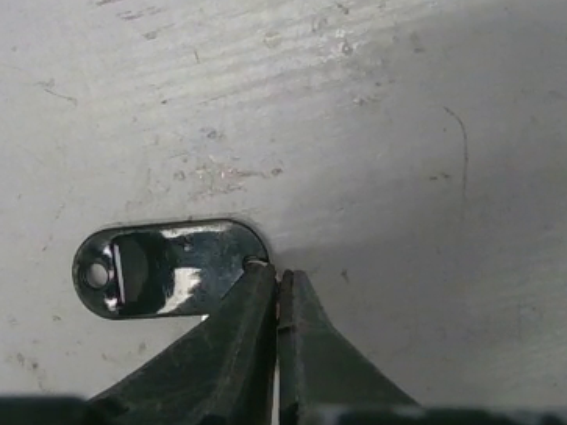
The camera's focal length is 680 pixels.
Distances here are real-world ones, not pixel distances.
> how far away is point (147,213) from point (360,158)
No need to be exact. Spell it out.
five centimetres
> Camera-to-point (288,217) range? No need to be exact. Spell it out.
fifteen centimetres
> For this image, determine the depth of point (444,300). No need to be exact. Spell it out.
fifteen centimetres
